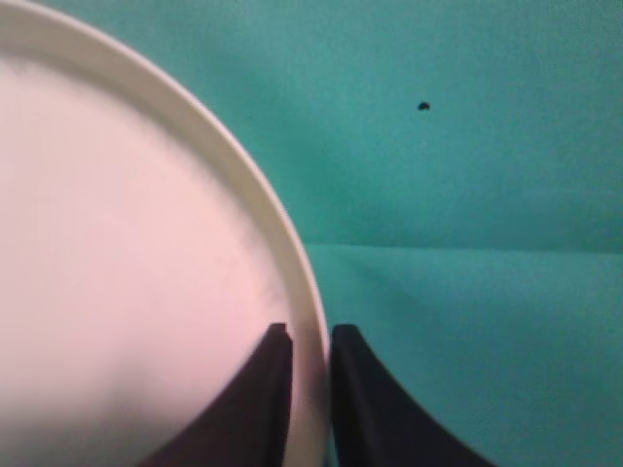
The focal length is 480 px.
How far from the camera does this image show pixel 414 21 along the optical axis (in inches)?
6.59

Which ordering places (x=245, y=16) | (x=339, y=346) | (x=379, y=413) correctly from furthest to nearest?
1. (x=245, y=16)
2. (x=339, y=346)
3. (x=379, y=413)

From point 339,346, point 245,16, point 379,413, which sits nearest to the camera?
point 379,413

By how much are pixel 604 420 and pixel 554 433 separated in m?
0.02

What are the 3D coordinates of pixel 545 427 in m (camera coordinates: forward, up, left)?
(0.181, -0.080, -0.087)

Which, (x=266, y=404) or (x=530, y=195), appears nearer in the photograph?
(x=266, y=404)

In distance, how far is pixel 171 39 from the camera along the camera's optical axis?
0.516 feet

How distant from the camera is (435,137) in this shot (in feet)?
0.56

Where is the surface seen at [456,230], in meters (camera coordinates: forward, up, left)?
(0.173, -0.005, -0.051)

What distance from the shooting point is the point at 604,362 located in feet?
0.60

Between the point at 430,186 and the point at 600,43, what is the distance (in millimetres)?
82

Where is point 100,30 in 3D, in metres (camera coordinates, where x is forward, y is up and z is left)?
(0.155, 0.060, 0.068)

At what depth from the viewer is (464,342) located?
0.18m

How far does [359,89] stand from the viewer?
0.545 ft

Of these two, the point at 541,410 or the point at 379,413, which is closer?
the point at 379,413

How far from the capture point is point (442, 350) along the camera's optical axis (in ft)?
0.57

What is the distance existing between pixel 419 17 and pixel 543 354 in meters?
0.13

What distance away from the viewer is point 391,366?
172 mm

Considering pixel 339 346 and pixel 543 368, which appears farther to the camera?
pixel 543 368

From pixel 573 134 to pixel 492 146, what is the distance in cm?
3.2

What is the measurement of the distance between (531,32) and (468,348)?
0.383 feet

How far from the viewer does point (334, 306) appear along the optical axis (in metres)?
0.17

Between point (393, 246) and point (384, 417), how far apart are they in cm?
9.9
